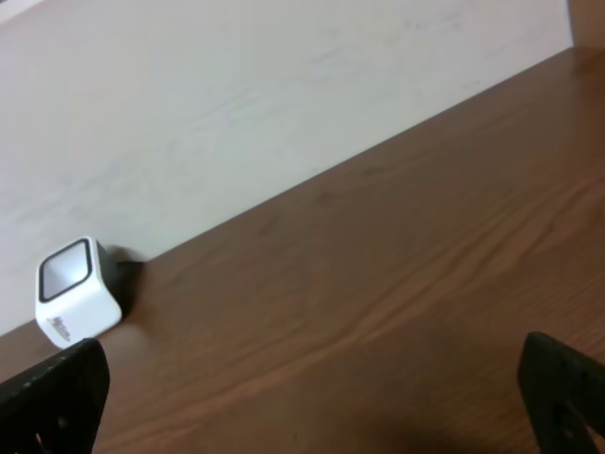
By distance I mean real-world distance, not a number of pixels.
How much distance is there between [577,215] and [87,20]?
1.866 feet

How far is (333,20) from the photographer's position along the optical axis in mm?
541

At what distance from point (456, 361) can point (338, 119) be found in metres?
0.408

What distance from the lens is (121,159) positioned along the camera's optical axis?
1.844ft

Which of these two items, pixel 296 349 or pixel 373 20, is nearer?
pixel 296 349

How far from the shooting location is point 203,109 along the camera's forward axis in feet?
1.820

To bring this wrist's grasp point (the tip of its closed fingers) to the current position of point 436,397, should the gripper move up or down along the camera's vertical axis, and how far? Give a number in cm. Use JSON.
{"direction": "down", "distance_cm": 7.4}

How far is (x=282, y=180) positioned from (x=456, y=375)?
0.409m

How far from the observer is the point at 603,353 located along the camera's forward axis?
0.236m

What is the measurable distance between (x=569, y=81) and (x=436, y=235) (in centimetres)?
33.2

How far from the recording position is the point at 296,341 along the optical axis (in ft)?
1.146

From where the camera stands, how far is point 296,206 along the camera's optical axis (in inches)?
22.13

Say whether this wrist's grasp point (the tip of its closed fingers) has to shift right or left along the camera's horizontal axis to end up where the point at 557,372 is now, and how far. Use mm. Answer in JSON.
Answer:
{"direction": "right", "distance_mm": 50}

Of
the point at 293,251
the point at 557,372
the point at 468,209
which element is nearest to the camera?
the point at 557,372

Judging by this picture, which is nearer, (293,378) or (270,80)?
(293,378)

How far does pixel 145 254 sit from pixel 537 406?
60.9cm

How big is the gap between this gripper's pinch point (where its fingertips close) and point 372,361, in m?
0.220

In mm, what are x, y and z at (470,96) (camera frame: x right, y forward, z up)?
(257, 617, 199)

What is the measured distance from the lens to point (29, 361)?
1.721ft

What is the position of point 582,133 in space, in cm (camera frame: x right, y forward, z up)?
(29.6, 42.3, 9.9)

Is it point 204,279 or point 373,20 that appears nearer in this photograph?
point 204,279

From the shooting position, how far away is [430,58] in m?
0.583

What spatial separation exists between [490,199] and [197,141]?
1.261 ft

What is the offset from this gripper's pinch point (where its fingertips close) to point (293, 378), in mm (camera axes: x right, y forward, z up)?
(-8, 222, -83)

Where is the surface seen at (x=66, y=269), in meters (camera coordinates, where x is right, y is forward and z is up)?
(-0.306, 0.531, -0.055)

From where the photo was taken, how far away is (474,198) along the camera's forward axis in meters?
0.409

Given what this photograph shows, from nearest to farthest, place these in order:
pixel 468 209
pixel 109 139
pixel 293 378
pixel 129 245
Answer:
pixel 293 378, pixel 468 209, pixel 109 139, pixel 129 245
